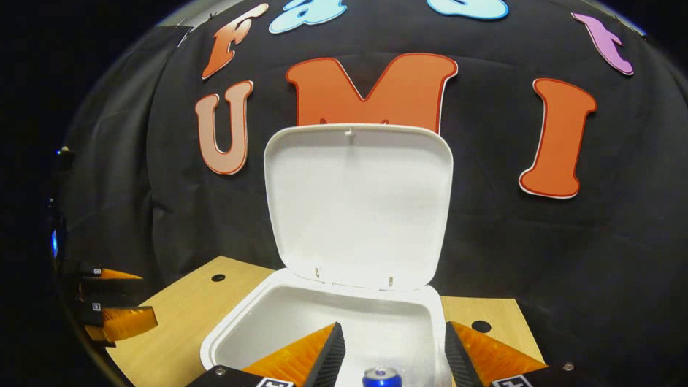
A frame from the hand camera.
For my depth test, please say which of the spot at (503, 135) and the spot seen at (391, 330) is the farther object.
spot at (503, 135)

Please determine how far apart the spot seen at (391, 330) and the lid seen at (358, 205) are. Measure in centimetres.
18.1

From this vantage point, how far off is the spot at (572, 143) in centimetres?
27.8

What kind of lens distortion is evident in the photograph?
Wide-angle, fisheye-style curvature

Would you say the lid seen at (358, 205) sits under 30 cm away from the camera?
yes

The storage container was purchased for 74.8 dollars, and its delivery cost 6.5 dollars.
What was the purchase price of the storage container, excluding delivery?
74.8 dollars

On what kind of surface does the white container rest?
A light wooden tabletop

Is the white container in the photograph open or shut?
The white container is open.

